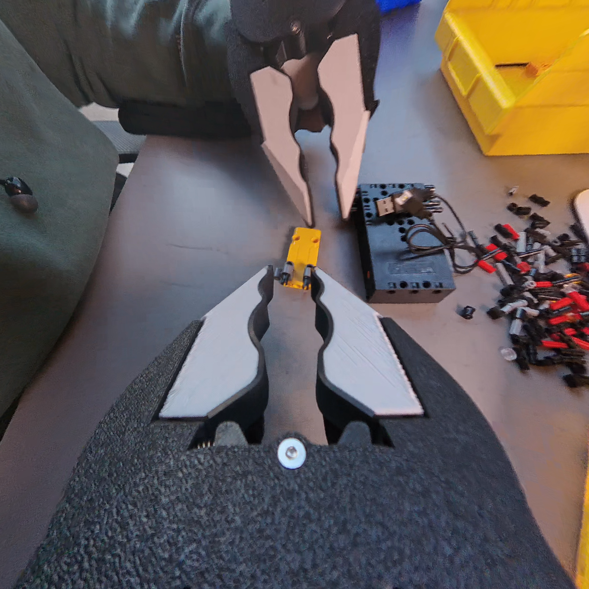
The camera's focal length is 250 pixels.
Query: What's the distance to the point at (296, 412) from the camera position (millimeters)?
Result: 162 mm
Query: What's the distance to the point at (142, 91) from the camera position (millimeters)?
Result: 272 mm
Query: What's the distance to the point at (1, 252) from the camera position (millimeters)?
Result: 138 mm
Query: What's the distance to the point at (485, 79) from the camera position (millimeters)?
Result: 236 mm
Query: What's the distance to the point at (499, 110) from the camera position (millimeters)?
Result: 223 mm
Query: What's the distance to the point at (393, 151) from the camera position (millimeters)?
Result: 270 mm
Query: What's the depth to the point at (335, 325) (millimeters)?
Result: 92 mm
